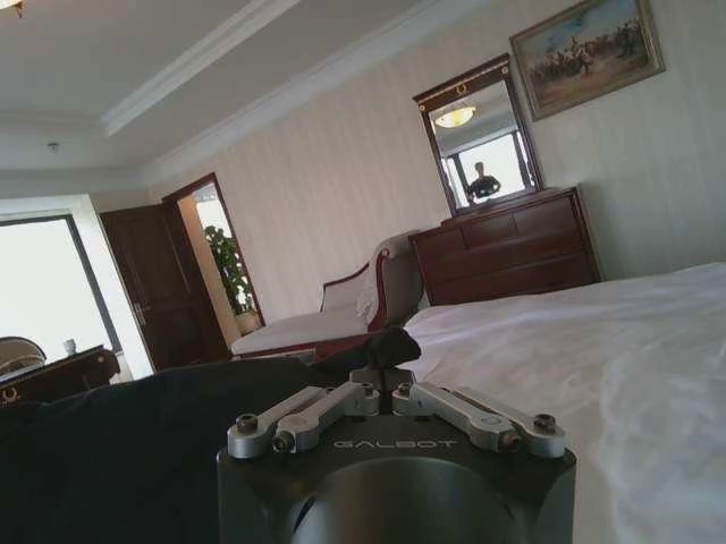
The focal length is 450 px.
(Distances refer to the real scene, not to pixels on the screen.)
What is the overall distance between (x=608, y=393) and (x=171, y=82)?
11.624ft

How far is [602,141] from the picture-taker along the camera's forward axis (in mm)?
2942

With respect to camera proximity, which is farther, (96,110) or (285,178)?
(285,178)

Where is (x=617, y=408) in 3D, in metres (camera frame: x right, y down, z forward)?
(0.395, 0.203, 0.670)

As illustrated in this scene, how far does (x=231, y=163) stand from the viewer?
14.771 feet

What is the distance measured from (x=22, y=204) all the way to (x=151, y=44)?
2350 mm

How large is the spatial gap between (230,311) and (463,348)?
4742 mm

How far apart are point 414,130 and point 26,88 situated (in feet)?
8.936

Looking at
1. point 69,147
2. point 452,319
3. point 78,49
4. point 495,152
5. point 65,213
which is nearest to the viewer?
point 452,319

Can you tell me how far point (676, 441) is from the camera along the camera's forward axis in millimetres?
560

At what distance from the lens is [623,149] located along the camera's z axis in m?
2.899

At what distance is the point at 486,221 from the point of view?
296.7cm

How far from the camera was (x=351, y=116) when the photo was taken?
148.30 inches

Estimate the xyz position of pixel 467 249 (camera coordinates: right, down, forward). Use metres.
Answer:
(0.760, -0.176, 3.063)

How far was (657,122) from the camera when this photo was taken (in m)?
2.781

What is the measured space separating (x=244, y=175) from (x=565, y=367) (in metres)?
4.094

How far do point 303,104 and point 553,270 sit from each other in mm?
2555

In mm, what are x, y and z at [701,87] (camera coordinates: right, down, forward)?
(2063, -1127, 2641)

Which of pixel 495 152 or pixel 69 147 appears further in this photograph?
pixel 69 147

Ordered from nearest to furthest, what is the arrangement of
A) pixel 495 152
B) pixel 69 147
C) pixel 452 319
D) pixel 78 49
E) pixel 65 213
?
1. pixel 452 319
2. pixel 78 49
3. pixel 495 152
4. pixel 69 147
5. pixel 65 213

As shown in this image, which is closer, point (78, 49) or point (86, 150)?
point (78, 49)

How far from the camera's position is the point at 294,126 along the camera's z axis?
13.312ft

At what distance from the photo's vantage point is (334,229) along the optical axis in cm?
410.7
